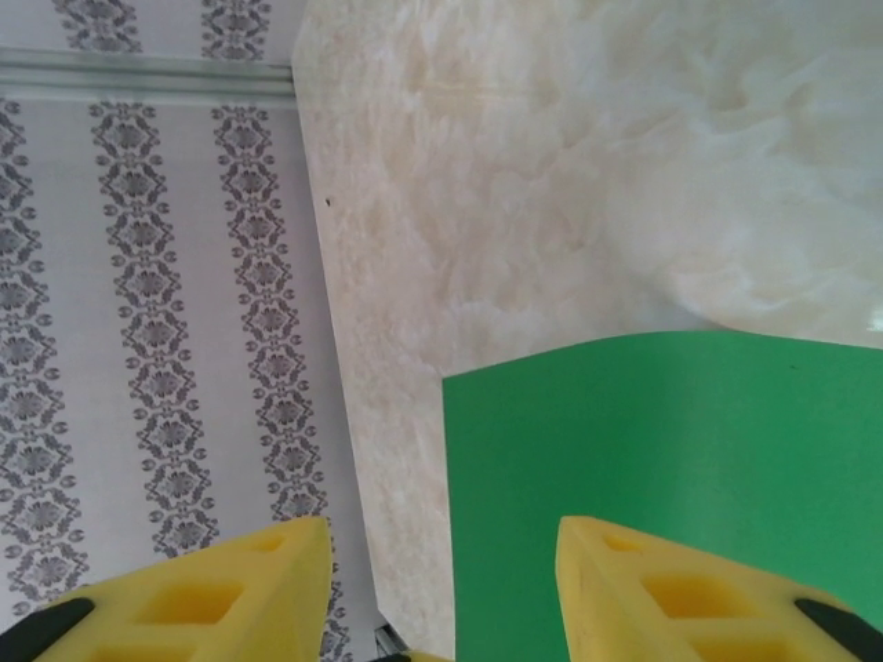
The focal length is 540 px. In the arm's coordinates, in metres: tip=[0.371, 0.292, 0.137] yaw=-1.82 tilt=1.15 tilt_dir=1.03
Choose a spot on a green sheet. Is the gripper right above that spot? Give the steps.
Green sheet: pixel (731, 444)
Spot straight below the gripper: (858, 429)
Error right in the image ≈ -0.036 m
Error up in the image ≈ -0.017 m
Image right, in the arm's axes = (cos(yaw), sin(yaw)) = (cos(-1.82), sin(-1.82)) = (-0.247, -0.969)
Image up, in the arm's axes = (-sin(yaw), cos(yaw)) = (0.969, -0.247)
Move = error right × image right + error up × image up = -0.036 × (-0.247, -0.969) + (-0.017) × (0.969, -0.247) = (-0.008, 0.039) m
New position = tip + move = (0.371, 0.292) + (-0.008, 0.039) = (0.363, 0.331) m
Length of the move = √((-0.008)² + 0.039²) = 0.040 m
Lined up (within 0.02 m)? 0.040 ≥ 0.02, so no
